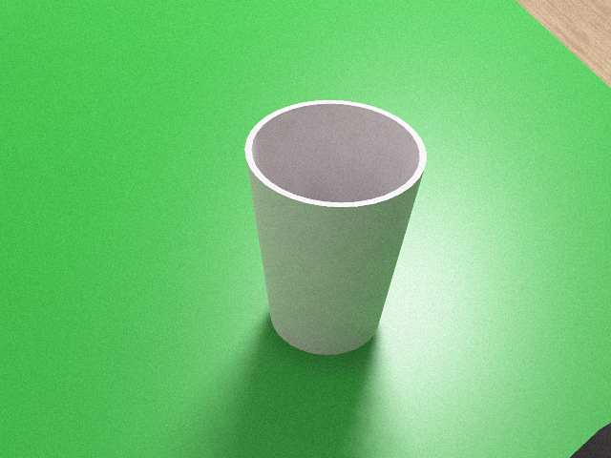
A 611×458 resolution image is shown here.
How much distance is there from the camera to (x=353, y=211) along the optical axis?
39.3 centimetres

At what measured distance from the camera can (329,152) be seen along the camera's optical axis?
18.33 inches

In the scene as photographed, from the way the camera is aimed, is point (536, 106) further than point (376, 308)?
Yes

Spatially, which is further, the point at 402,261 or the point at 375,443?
the point at 402,261

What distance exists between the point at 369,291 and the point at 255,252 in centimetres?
10.5

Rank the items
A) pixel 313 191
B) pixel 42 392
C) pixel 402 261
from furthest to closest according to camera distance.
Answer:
1. pixel 402 261
2. pixel 313 191
3. pixel 42 392

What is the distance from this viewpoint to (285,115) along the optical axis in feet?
1.462

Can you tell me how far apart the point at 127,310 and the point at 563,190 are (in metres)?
0.277

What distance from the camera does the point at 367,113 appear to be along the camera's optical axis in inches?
17.70

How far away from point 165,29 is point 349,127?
308 mm

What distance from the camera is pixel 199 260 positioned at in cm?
51.9

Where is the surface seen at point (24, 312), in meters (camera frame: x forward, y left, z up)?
(0.485, 0.146, -0.043)

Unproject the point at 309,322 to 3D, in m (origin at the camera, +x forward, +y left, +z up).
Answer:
(0.452, -0.002, -0.046)

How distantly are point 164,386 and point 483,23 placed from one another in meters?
0.430

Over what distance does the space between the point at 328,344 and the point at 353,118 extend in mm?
112

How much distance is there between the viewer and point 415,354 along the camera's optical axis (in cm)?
47.1

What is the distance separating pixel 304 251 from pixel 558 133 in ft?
0.923

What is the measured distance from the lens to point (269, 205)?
1.339ft

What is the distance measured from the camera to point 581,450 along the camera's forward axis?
26.2 cm

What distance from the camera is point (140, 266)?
1.686 ft

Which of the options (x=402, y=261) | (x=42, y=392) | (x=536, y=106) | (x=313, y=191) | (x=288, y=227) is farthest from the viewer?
(x=536, y=106)

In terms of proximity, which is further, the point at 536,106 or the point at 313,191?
the point at 536,106

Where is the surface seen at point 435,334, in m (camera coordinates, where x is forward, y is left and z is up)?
(0.482, -0.067, -0.055)
